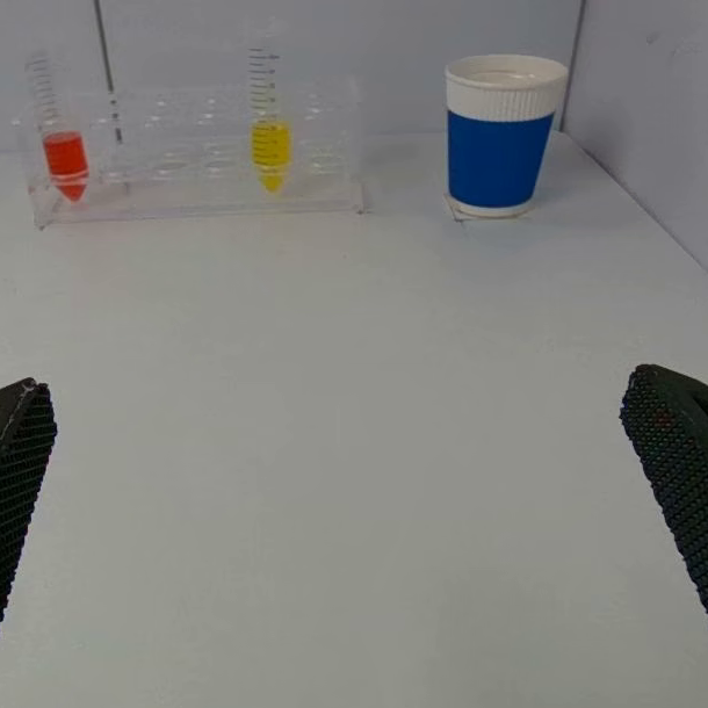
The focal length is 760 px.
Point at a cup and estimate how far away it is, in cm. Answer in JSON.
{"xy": [504, 88], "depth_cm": 46.1}
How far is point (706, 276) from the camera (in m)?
0.45
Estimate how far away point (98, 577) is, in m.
0.28
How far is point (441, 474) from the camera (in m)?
0.32
